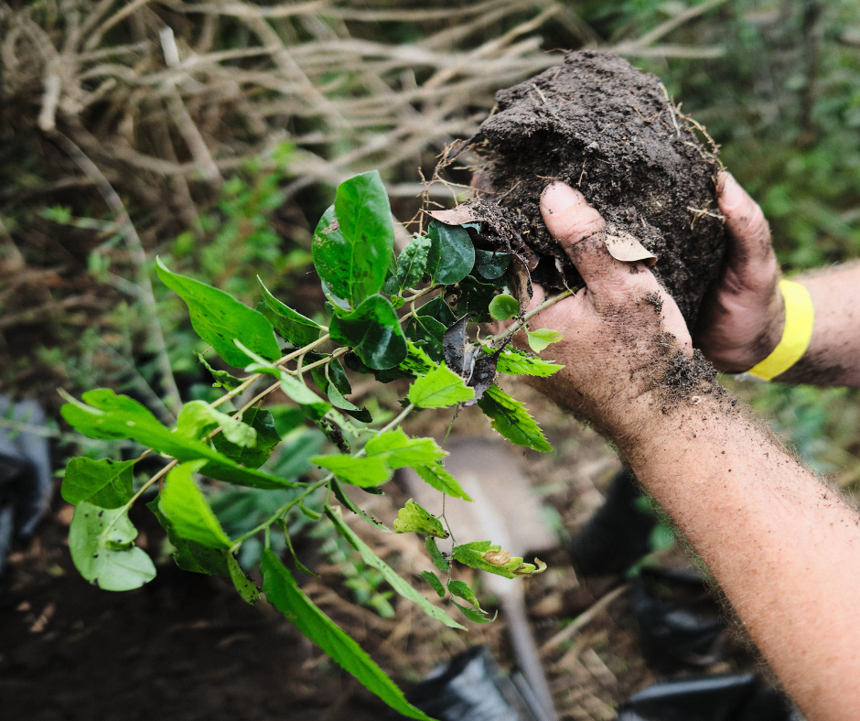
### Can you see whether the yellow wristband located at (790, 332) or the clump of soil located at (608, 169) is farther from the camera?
the yellow wristband

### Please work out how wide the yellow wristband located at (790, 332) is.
0.9 in

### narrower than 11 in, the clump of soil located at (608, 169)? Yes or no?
yes

